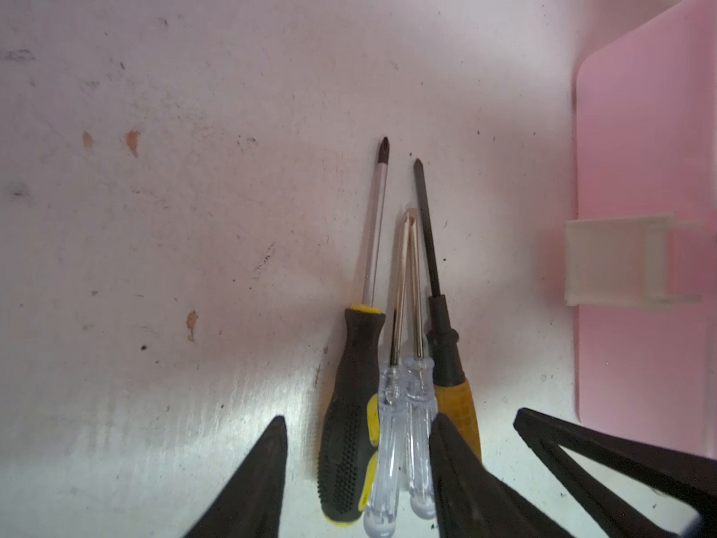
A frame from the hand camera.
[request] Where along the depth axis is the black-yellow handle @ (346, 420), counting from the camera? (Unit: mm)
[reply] The depth of the black-yellow handle @ (346, 420) is 124 mm.
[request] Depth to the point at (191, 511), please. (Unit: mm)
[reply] The camera is separated from the point at (191, 511) by 120 mm.
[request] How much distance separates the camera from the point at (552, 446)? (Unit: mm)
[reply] From the lens, the point at (552, 446) is about 143 mm away.
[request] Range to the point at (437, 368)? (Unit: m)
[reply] The z-distance from the camera to the point at (437, 368) is 0.155 m.
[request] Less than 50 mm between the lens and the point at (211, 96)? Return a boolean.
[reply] false
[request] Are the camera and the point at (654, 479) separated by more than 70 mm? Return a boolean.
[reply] true
